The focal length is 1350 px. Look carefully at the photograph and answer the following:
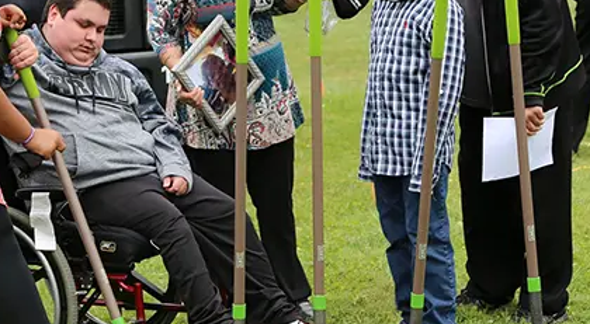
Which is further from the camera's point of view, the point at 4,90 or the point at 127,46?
the point at 127,46

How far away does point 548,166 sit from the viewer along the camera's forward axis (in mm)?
5426

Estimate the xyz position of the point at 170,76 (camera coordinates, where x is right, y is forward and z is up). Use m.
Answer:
(-0.49, 5.27, 0.34)

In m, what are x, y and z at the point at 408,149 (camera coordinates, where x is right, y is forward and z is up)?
(0.42, 5.06, 0.05)

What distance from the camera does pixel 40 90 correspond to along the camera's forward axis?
492cm

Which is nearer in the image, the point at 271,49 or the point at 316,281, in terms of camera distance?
the point at 316,281

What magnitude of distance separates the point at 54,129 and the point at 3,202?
43 centimetres

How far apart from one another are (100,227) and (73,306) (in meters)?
0.29

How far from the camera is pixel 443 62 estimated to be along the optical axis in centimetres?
485

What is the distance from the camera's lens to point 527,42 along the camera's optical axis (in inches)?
204

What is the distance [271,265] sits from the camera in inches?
220

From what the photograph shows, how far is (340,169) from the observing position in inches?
357

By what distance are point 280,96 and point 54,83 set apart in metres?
0.98

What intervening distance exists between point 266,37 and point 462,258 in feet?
6.11

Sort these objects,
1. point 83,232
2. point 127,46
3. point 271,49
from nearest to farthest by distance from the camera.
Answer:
point 83,232, point 271,49, point 127,46

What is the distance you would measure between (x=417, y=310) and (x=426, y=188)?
1.40 ft

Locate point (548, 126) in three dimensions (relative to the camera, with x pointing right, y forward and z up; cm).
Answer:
(99, 530, 14)

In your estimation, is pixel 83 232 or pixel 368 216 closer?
pixel 83 232

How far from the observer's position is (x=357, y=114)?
11.5m

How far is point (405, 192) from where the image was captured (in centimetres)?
517

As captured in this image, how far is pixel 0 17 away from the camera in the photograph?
14.5ft

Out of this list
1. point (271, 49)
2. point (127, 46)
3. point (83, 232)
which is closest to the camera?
point (83, 232)

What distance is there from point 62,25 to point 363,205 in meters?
3.35
